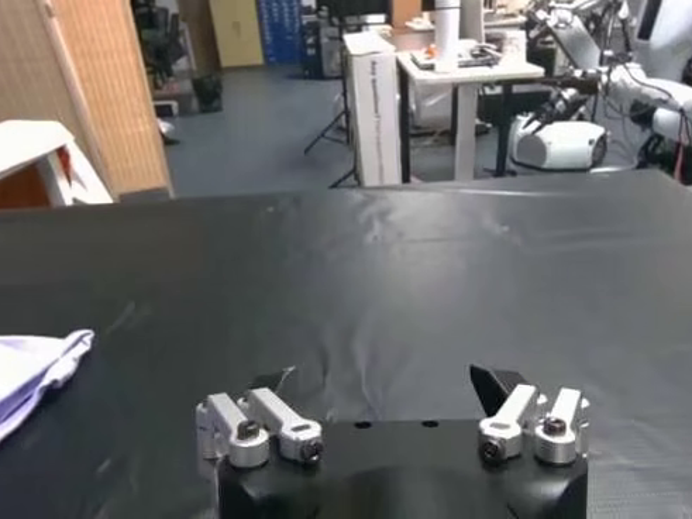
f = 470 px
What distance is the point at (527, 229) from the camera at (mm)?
491 mm
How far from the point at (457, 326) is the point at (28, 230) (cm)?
54.4 cm
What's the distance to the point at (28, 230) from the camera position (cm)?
59.4 cm
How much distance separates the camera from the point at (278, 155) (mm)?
3529 mm
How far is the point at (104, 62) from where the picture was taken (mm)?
2218 mm
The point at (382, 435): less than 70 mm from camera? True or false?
False
